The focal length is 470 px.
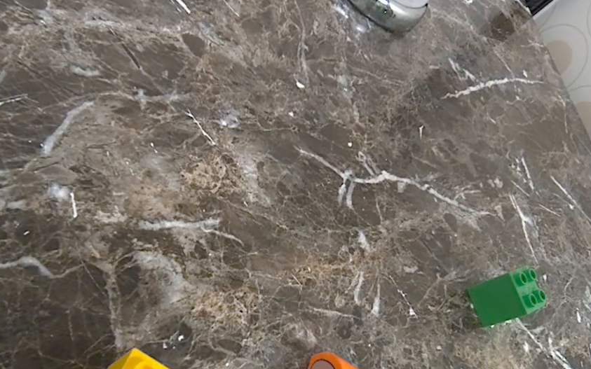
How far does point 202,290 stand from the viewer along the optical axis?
242 millimetres

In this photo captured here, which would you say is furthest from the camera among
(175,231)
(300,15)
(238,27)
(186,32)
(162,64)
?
(300,15)

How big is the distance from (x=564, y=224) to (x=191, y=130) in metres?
0.44

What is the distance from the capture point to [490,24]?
0.66 metres

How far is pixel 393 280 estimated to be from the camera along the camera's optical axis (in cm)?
33.1

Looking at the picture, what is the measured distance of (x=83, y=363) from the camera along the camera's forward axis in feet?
0.64

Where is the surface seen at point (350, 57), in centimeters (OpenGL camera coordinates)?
(4.7, 10.1, -42.4)

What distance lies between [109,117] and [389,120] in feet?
0.80

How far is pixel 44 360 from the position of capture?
0.610ft

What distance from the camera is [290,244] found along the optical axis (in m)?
0.29

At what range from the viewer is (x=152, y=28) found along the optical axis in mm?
305

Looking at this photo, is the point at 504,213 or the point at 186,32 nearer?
the point at 186,32

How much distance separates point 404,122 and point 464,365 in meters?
0.20

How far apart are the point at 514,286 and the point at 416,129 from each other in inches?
6.10

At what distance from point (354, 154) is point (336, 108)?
38mm

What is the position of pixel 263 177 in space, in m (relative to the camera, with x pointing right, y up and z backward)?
(-0.021, 0.003, -0.303)

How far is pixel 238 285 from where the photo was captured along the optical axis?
0.841 feet

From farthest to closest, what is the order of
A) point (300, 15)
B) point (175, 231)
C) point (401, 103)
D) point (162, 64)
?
1. point (401, 103)
2. point (300, 15)
3. point (162, 64)
4. point (175, 231)

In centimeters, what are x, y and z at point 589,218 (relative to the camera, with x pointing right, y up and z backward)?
(35.6, -4.1, -58.3)

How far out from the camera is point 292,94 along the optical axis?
0.36 m

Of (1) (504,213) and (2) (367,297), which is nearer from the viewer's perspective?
(2) (367,297)

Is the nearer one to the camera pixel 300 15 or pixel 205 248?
pixel 205 248

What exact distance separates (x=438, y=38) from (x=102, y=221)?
0.44m
